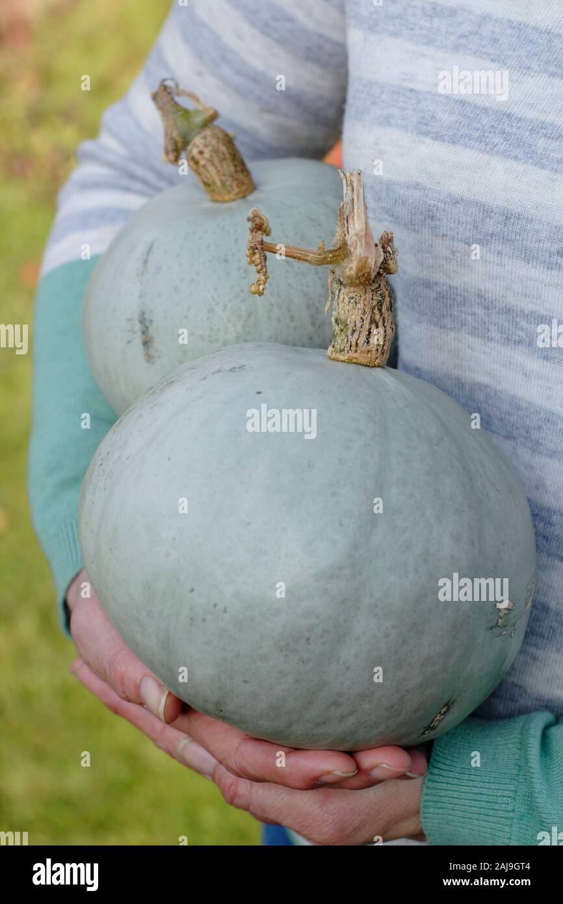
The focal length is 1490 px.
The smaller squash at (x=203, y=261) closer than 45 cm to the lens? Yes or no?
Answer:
no
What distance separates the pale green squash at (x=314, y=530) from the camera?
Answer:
66.8 cm
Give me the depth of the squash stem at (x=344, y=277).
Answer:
71.4 cm
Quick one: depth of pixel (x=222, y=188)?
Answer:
81.4 cm
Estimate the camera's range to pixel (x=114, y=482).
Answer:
71.3 cm
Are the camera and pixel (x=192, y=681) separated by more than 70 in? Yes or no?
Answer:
no
